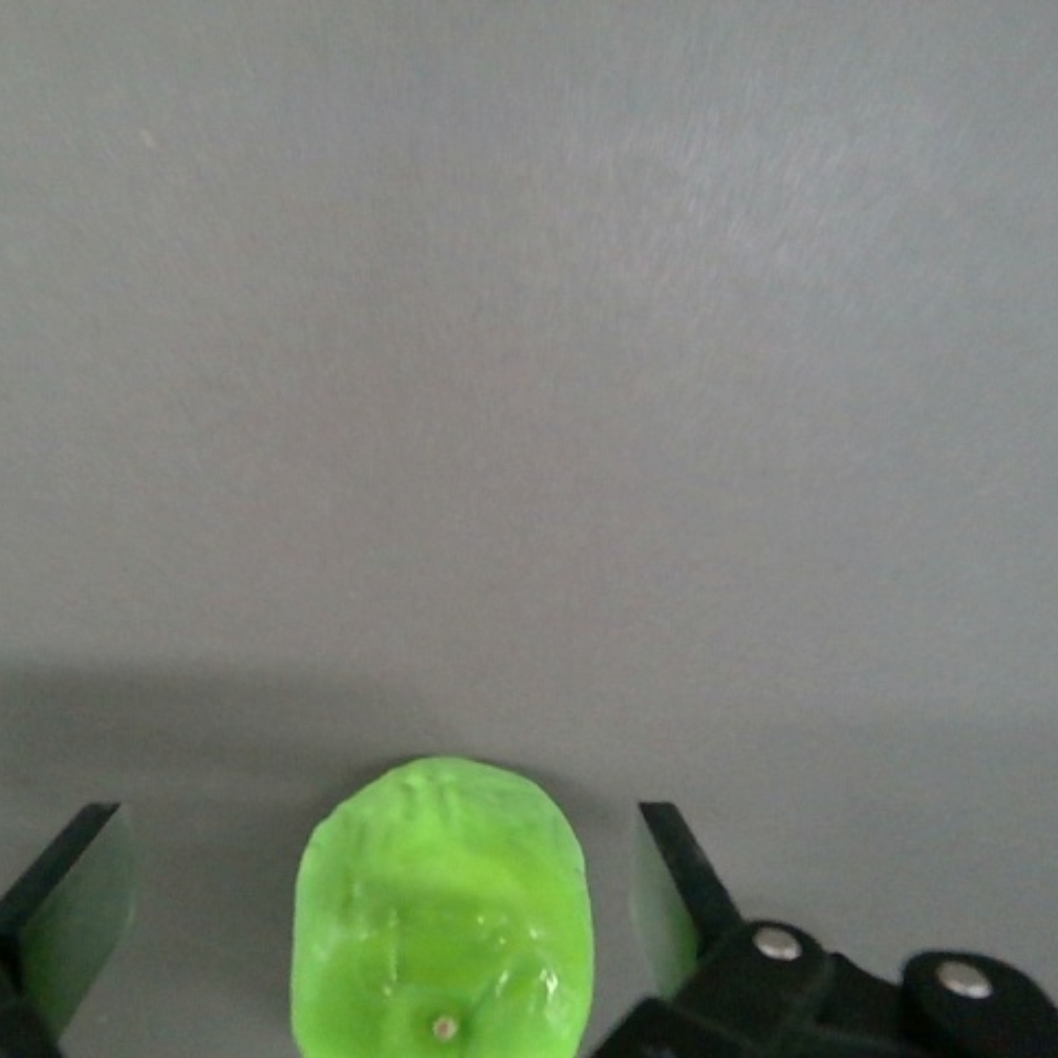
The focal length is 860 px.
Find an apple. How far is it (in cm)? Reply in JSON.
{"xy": [444, 898], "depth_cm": 17.1}
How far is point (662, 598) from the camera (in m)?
0.233
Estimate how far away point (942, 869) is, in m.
0.238
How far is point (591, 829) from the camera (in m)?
0.238
